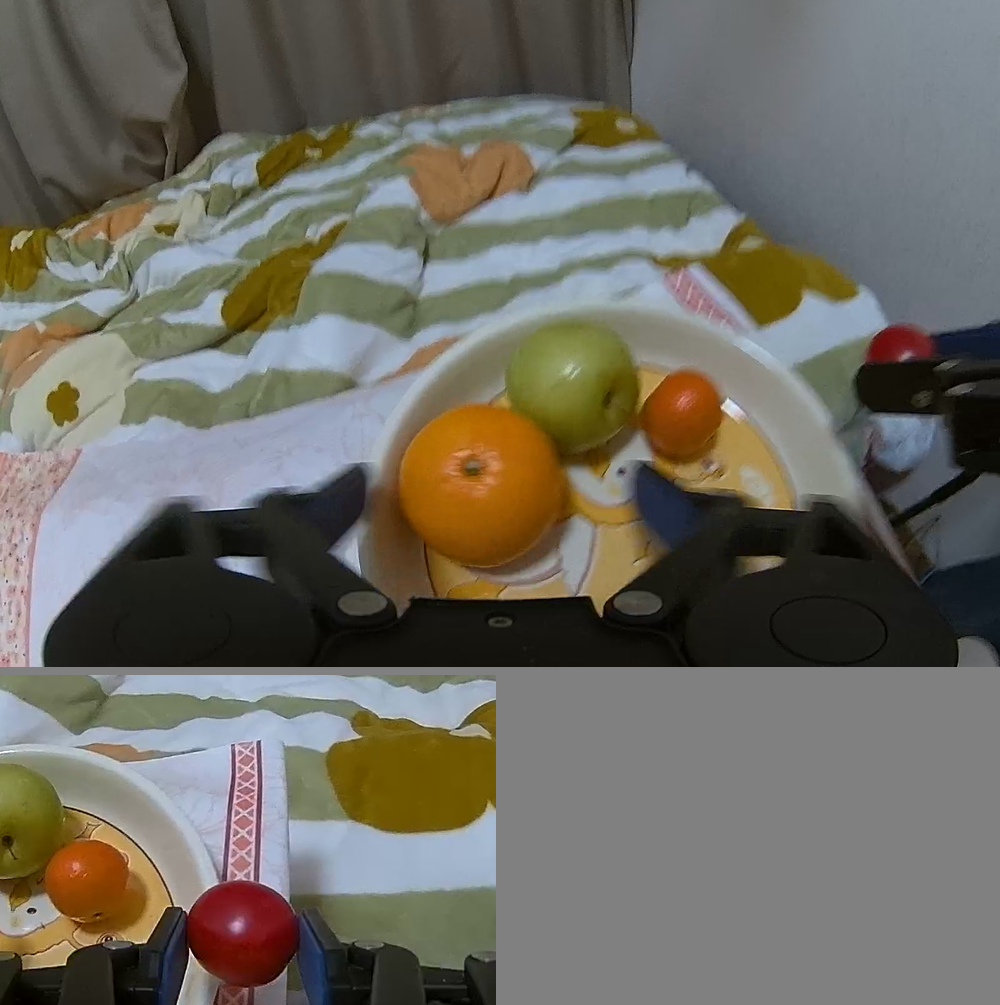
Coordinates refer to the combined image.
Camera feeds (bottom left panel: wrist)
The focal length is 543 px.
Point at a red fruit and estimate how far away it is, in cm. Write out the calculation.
Position in the image: (242, 932)
Endpoints: (203, 892), (282, 971)
Span in pixels = sqrt((282 - 203)**2 + (971 - 892)**2) = 112 px
Actual span ~ 2.9 cm
Depth = focal length * actual span / span in pixels = 543 * 2.9 / 112 = 14.1 cm
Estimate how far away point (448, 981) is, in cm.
9.1
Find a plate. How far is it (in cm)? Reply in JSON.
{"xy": [174, 812], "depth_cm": 24.2}
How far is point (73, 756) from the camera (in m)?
0.263
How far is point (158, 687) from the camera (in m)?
0.639
